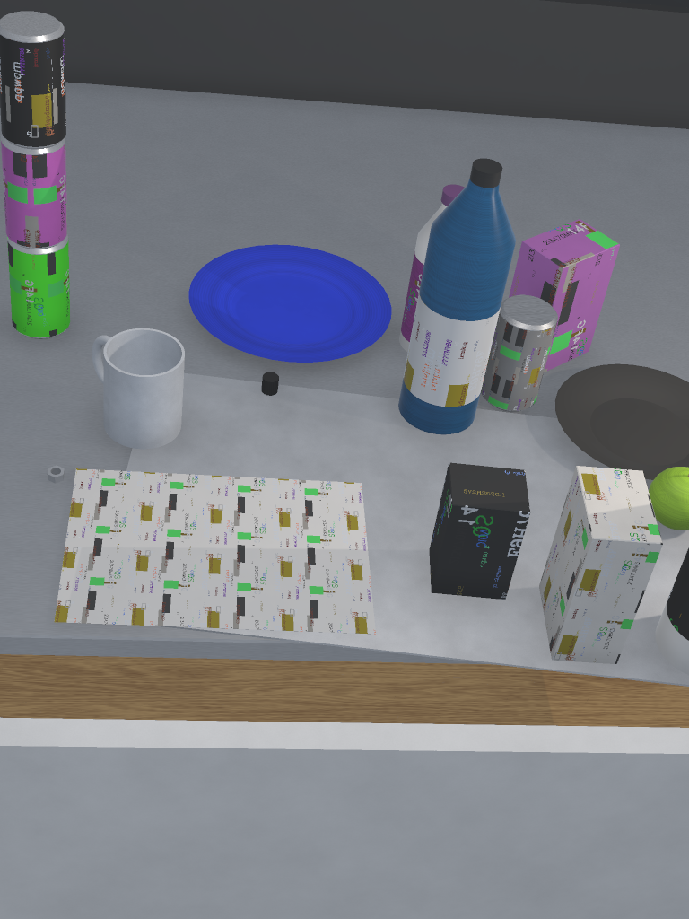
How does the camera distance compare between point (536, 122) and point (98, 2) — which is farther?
point (536, 122)

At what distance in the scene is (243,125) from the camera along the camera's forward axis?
1.99 meters

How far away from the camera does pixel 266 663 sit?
94.39 inches

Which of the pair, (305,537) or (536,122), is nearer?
(305,537)

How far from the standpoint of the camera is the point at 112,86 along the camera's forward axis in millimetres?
2028

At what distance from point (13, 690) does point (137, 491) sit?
1.05 m

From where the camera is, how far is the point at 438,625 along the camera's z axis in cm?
127.9

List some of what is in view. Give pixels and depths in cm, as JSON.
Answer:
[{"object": "can", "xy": [35, 195], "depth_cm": 141.3}]

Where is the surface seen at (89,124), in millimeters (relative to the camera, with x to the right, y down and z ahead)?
(-367, -482, 1933)

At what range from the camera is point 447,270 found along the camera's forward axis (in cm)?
136.1

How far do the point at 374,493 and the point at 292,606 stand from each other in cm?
18.8

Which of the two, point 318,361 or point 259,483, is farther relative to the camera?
point 318,361

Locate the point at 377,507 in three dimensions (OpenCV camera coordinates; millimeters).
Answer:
(34, 50, 1393)

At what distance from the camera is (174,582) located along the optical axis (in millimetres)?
1281

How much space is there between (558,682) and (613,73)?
1.07 m

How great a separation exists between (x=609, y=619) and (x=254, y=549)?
1.150ft

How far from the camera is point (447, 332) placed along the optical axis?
1405 millimetres

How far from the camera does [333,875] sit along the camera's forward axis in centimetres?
89.1
